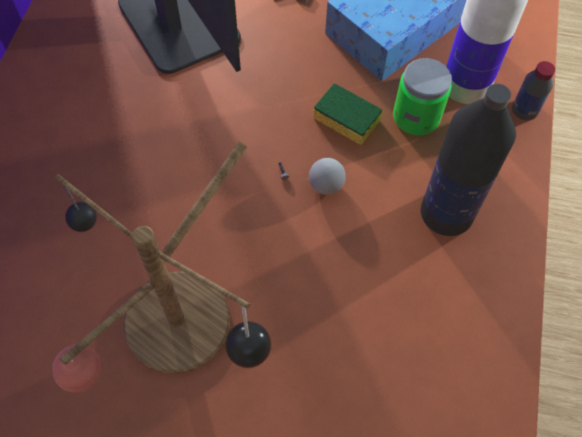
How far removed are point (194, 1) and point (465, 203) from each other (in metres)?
0.545

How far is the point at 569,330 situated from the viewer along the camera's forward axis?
182.1 centimetres

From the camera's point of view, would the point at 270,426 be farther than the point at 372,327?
No

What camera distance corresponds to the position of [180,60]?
4.191ft

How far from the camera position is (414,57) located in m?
1.297

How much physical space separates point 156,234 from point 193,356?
0.716 ft

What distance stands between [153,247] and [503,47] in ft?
2.195

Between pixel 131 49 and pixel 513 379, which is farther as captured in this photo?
pixel 131 49

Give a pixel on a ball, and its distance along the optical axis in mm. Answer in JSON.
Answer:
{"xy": [248, 346], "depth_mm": 832}

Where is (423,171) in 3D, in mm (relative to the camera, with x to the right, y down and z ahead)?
(222, -79, 1183)

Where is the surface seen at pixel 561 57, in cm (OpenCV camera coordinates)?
(86.3, -51.5, 224.5)

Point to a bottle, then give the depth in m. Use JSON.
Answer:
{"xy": [468, 162], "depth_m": 0.941}

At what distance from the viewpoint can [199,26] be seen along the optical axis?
4.314 feet

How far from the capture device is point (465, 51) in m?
1.148

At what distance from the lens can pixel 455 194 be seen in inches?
40.01

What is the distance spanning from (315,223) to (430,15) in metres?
0.430

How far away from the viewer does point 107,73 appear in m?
1.274

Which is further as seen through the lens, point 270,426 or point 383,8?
point 383,8

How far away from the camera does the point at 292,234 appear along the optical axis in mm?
1126
